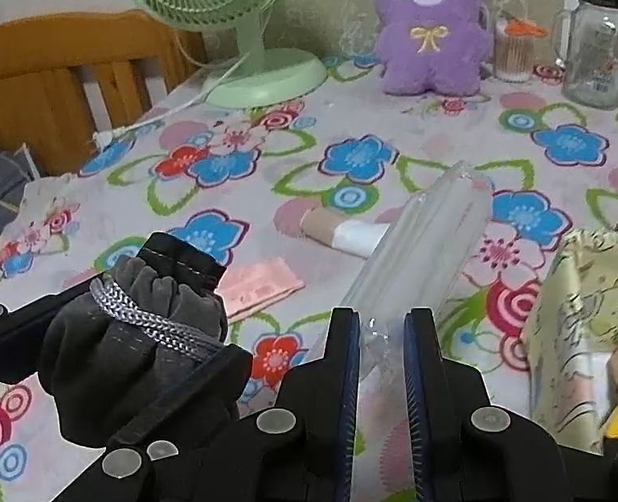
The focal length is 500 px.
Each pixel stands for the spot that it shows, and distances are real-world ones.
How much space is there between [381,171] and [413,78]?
0.175 meters

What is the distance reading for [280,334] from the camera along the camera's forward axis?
32.9 cm

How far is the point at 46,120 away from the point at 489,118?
2.955ft

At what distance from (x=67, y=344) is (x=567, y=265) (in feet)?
0.650

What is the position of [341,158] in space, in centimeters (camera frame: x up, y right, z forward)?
(9.0, 3.2, 48.3)

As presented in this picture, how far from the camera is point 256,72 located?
0.631 meters

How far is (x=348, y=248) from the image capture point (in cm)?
37.4

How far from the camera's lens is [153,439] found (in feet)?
0.331

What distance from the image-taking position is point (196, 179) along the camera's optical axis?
0.490 metres

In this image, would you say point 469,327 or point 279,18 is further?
point 279,18

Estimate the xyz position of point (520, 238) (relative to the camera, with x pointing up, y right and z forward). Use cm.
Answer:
(0.8, 16.3, 36.1)

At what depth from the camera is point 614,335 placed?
0.240 metres

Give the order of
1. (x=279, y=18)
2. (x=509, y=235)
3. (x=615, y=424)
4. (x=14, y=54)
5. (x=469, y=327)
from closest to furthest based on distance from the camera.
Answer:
(x=615, y=424), (x=469, y=327), (x=509, y=235), (x=279, y=18), (x=14, y=54)

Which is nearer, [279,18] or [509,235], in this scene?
[509,235]

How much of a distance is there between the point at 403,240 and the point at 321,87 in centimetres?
51.3

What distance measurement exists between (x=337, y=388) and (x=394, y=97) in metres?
0.537

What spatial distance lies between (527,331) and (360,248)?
142 millimetres

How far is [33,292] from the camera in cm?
39.3

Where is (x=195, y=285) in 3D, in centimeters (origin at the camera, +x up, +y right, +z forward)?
(-1.0, -3.2, 13.8)

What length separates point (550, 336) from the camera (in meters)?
0.211

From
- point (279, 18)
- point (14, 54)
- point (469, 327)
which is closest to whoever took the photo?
point (469, 327)

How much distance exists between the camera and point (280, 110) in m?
0.588

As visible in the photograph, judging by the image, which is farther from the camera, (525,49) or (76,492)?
(525,49)
